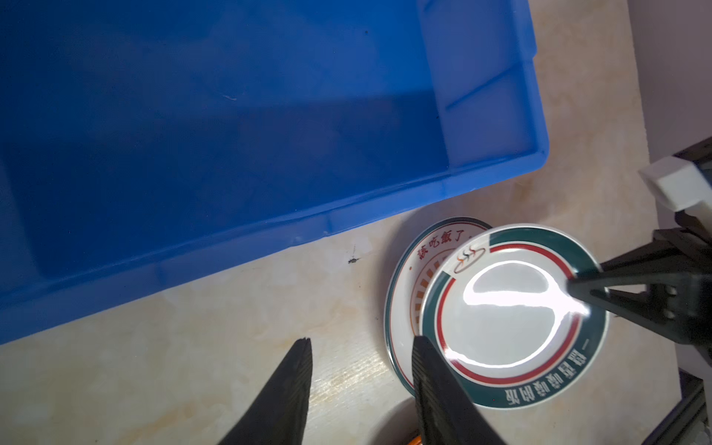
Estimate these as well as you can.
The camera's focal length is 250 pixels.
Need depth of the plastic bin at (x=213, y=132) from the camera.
19.4 centimetres
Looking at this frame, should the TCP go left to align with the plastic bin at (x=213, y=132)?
yep
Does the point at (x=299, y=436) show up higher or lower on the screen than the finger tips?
lower
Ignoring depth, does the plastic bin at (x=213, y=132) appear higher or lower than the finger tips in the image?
higher
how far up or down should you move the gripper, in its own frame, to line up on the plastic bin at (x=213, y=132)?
up by 5.4 centimetres
